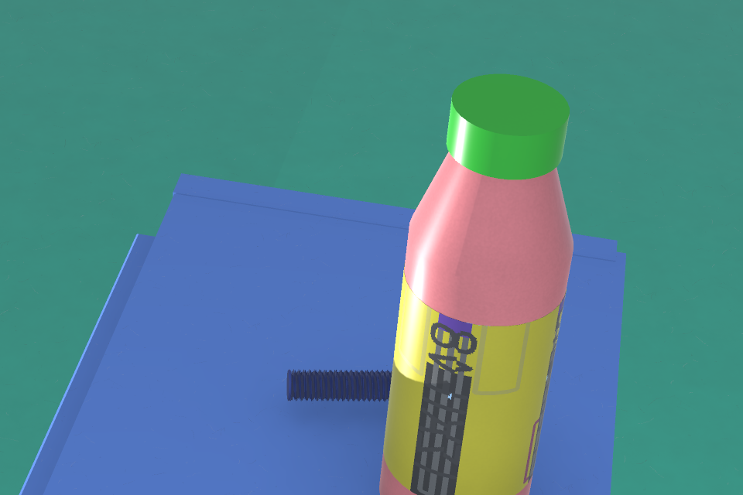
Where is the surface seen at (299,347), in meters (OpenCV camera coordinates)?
(-0.023, 0.032, 0.592)

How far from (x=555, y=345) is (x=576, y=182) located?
259.5 cm

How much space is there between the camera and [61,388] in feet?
8.34

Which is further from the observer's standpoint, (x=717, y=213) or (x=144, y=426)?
(x=717, y=213)

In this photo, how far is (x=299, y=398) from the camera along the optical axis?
561 millimetres

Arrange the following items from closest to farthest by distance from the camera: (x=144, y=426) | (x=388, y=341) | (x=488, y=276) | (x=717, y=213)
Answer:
(x=488, y=276)
(x=144, y=426)
(x=388, y=341)
(x=717, y=213)

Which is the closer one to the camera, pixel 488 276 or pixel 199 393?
pixel 488 276

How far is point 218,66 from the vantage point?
3.29m

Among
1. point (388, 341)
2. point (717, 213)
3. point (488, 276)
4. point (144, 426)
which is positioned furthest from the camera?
point (717, 213)

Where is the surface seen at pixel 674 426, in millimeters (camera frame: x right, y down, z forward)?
(426, 252, 2584)

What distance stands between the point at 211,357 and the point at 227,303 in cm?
2.9

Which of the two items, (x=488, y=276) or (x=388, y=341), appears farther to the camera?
(x=388, y=341)

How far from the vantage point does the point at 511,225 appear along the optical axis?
1.530 ft

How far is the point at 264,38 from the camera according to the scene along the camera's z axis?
3.38 metres

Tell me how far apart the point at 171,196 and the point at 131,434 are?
94.85 inches

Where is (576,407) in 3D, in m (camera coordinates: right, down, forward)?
(0.065, 0.050, 0.579)

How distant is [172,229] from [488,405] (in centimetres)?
18.3

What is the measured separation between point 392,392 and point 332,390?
0.159ft

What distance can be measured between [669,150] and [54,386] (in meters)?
1.20

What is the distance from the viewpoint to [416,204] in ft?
9.78

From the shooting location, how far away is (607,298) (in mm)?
627

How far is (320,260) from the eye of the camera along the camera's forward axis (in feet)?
2.07

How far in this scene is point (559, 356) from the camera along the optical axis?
0.60m
